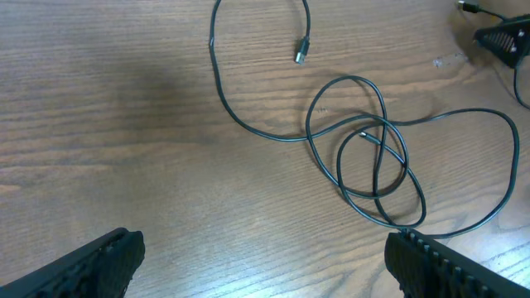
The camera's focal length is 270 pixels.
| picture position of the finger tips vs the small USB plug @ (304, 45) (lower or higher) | Lower |
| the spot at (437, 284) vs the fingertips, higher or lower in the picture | Lower |
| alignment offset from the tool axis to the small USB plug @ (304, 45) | Right by 4.9cm; up by 4.0cm |
